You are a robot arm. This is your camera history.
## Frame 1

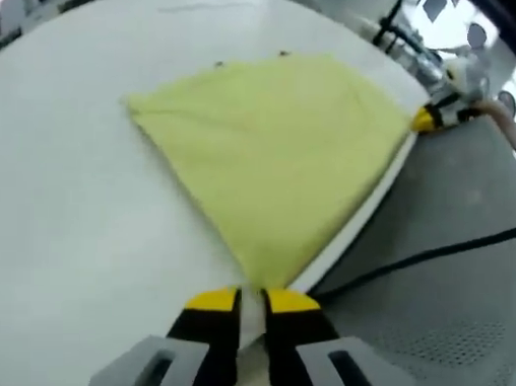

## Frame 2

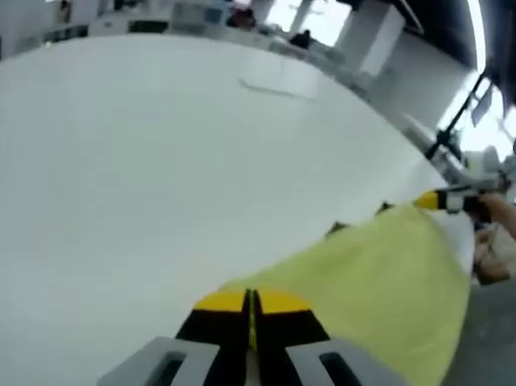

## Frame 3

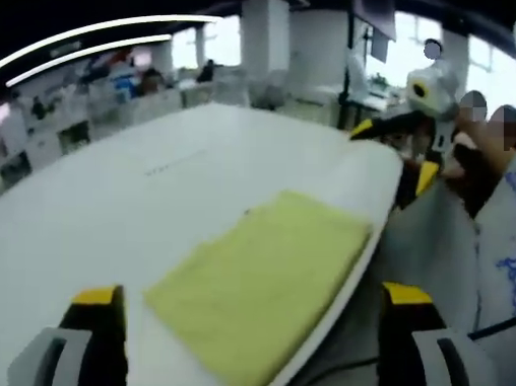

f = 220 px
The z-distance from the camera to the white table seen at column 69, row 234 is thirty-four centimetres.
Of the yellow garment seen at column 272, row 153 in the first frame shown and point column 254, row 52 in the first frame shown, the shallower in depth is the yellow garment seen at column 272, row 153 in the first frame shown.
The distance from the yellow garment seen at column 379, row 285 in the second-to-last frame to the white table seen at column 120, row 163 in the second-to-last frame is twenty-five centimetres.
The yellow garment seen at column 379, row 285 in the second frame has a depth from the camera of fourteen centimetres.
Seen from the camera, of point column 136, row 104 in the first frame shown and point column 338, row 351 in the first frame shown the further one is point column 136, row 104 in the first frame shown.
